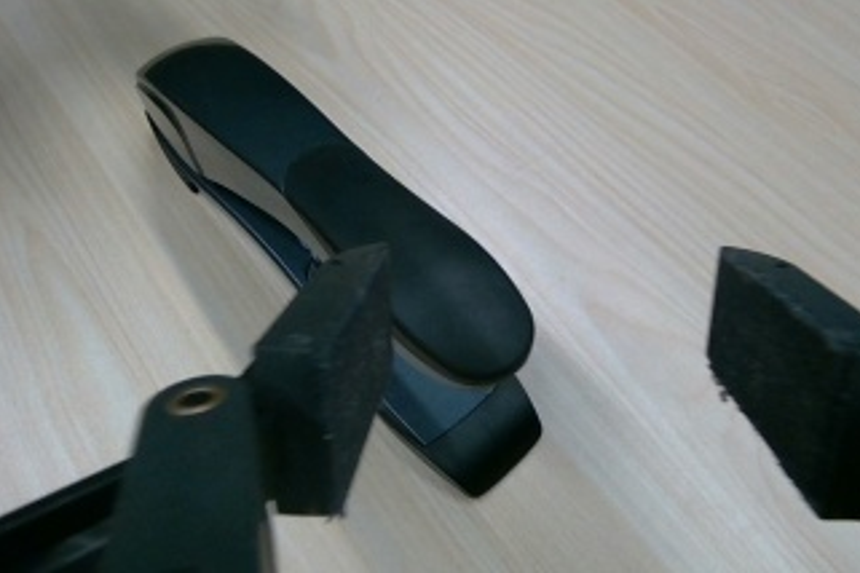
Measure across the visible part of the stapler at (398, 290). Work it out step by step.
Physical size: about 21.5 cm
Edges: (189, 42), (529, 446)
Size in pixels = sqrt((529 - 189)^2 + (446 - 42)^2) = 528 px
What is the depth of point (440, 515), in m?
0.22
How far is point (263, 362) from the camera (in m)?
0.07
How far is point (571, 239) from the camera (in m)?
0.28
